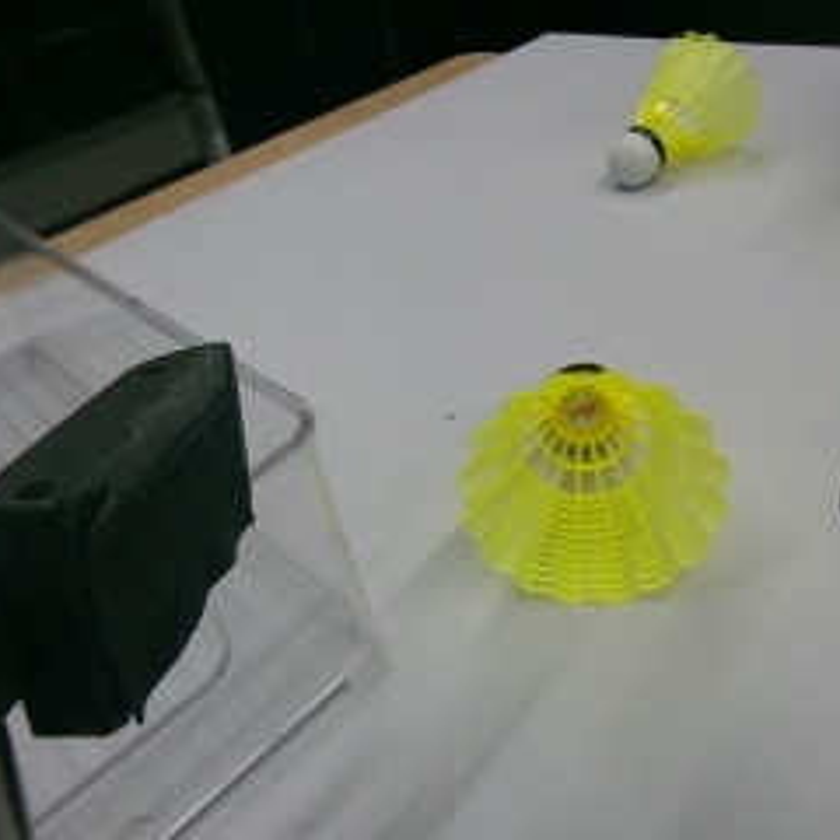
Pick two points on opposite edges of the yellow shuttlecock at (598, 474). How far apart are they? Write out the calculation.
True span: about 6.2 cm
Opposite edges: (558, 597), (630, 381)
Span in the image = sqrt((630 - 558)^2 + (597 - 381)^2) = 228 px
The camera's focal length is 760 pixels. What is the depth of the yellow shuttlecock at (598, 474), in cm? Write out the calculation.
Depth = focal length * true span / span in the image = 760 * 6.2 / 228 = 20.7 cm
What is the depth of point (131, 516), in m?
0.07
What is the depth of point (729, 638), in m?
0.19
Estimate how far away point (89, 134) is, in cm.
162.1
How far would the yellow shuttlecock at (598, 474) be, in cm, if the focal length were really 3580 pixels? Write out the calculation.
Depth = focal length * true span / span in the image = 3580 * 6.2 / 228 = 97.4 cm
